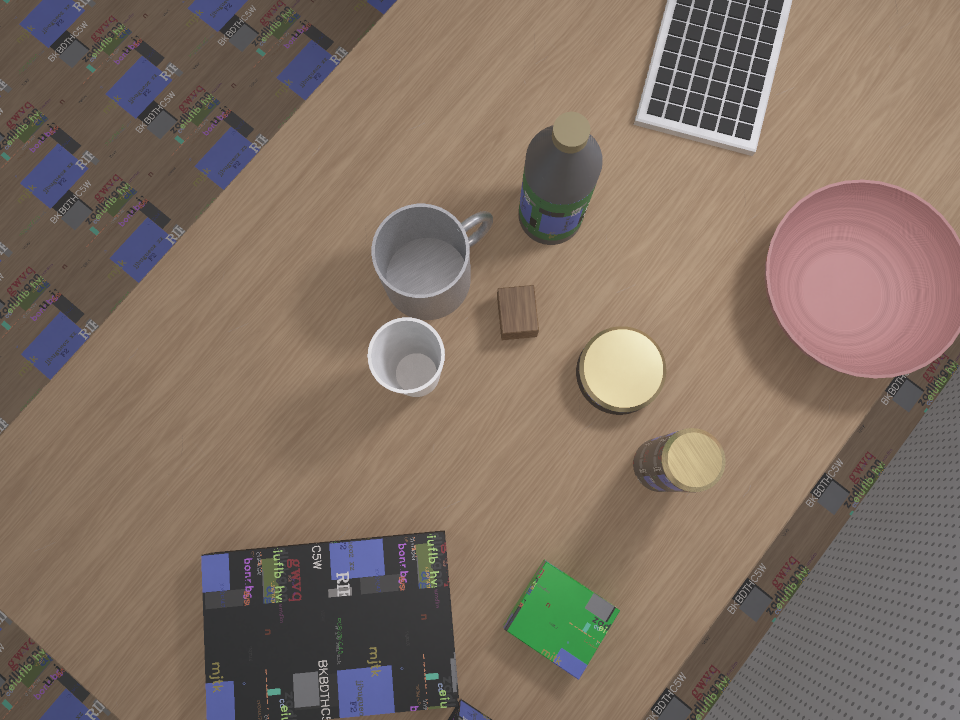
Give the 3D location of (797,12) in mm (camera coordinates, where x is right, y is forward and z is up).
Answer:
(349, 863, 382)

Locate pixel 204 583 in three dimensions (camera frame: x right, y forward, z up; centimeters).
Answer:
(-25.8, 73.6, -20.9)

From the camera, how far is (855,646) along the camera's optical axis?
46.94 inches

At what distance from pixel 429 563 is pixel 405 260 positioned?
0.305 metres

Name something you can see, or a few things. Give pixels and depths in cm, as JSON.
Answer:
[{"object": "box", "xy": [561, 619], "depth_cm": 73.1}, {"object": "book", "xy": [329, 629], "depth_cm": 72.9}]

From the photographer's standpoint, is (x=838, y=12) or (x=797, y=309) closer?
(x=797, y=309)

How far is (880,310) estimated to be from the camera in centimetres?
80.3

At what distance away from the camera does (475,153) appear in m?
0.837

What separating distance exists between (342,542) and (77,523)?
26.9 cm

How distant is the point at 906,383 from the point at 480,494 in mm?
1166

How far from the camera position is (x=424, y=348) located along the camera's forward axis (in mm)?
771

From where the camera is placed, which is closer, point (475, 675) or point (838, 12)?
point (475, 675)

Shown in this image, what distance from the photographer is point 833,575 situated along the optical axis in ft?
4.648

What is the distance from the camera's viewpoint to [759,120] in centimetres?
82.7

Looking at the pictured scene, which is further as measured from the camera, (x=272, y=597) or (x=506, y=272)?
(x=506, y=272)

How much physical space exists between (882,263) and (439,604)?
1.849ft

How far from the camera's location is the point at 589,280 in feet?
2.669

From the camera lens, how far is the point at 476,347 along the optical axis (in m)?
0.802
